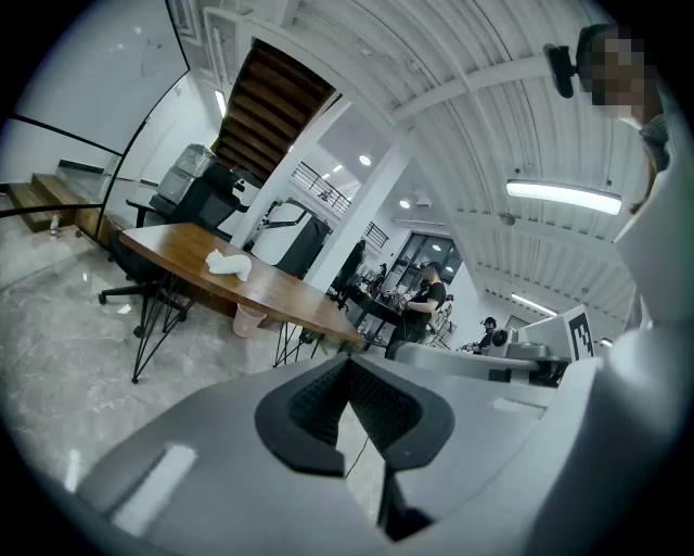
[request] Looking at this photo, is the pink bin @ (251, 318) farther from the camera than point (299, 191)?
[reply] no
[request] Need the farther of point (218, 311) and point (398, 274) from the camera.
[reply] point (398, 274)
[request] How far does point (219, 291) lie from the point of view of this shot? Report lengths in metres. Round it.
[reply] around 0.4 meters
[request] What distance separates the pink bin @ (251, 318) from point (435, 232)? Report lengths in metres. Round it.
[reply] around 7.8 meters
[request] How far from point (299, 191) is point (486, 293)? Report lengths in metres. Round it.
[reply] around 7.9 meters
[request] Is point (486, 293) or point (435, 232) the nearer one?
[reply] point (486, 293)
